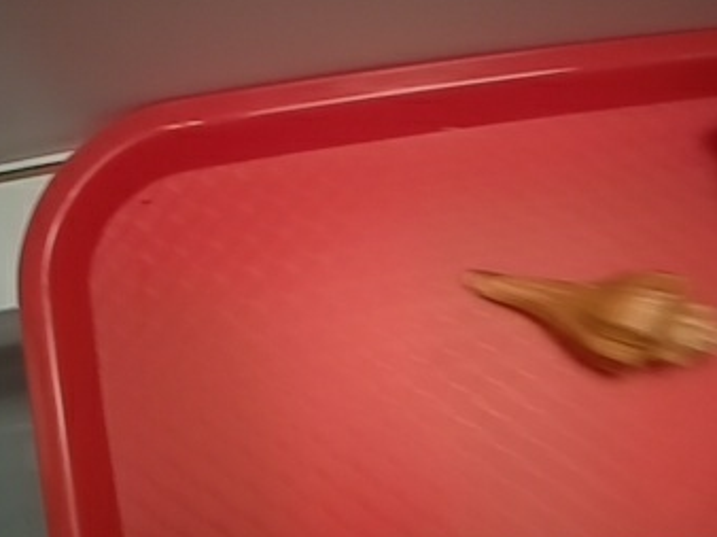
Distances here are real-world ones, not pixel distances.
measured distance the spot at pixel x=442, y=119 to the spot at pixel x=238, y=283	3.5 inches.
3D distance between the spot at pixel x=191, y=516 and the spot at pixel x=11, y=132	5.5 inches.
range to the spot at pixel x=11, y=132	9.6 inches.
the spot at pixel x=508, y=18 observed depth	9.0 inches.
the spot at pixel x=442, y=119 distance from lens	9.7 inches.
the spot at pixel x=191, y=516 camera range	8.7 inches.
